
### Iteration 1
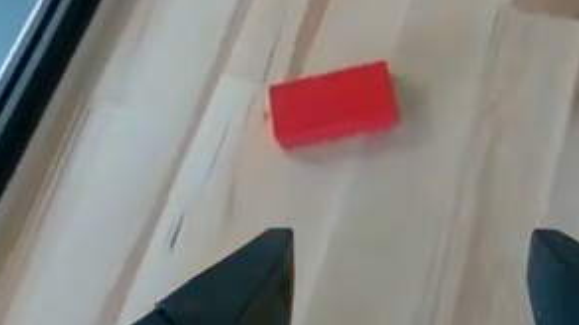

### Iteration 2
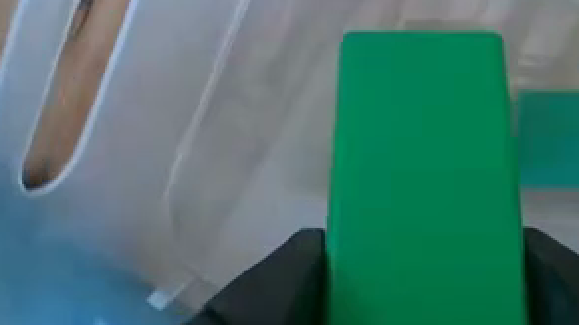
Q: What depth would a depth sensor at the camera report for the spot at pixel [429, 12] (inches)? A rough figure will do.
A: 7
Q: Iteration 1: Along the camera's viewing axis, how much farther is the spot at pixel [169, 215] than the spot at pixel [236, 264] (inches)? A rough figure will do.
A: 9
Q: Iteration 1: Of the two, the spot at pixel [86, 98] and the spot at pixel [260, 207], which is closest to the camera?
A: spot at pixel [260, 207]
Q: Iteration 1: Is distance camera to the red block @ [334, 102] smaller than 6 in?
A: No.
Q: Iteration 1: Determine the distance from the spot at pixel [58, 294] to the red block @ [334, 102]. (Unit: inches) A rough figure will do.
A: 7
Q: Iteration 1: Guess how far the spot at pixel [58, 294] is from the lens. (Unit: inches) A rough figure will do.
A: 13
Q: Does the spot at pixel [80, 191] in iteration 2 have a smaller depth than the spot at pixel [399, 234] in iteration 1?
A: Yes.
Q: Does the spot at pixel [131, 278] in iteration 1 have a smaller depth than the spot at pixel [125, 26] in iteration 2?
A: No.
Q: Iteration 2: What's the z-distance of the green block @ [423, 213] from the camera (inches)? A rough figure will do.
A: 4
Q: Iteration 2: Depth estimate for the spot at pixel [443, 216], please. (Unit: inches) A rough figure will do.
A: 4
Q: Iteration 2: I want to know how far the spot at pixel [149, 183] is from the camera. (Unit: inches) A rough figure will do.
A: 8
